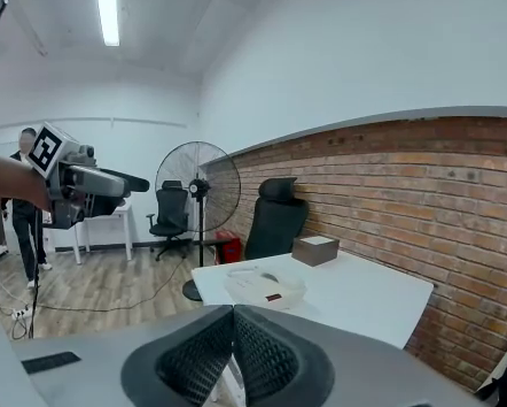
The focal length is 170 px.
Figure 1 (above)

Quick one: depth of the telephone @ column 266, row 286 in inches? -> approx. 16.9in
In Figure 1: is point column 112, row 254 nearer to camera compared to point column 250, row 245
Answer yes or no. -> no
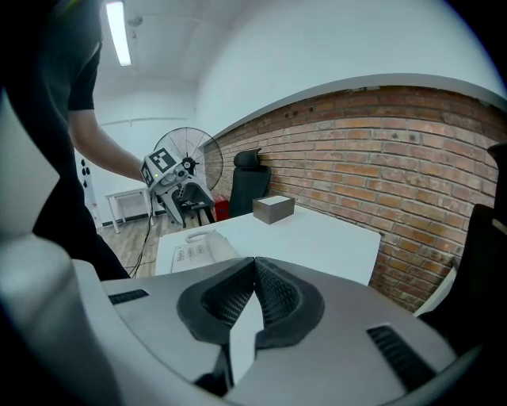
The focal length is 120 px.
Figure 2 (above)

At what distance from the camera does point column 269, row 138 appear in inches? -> approx. 37.3in
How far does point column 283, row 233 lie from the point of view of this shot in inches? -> approx. 19.6in
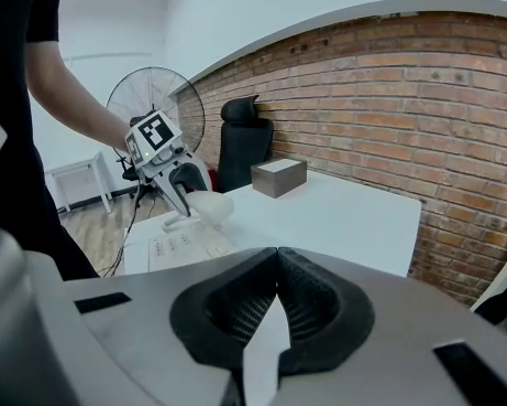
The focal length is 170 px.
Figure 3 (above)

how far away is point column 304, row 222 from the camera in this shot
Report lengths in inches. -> approx. 18.4in
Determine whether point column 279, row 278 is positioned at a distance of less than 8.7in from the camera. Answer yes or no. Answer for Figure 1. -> no
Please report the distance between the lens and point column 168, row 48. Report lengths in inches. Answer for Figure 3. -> approx. 67.6in
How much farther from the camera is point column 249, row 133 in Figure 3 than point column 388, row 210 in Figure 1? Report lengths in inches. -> 7.3in
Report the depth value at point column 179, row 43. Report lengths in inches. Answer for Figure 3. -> approx. 54.2in
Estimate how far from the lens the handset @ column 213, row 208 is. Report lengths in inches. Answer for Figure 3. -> approx. 10.9in
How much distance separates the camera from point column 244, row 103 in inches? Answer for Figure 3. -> approx. 33.6in
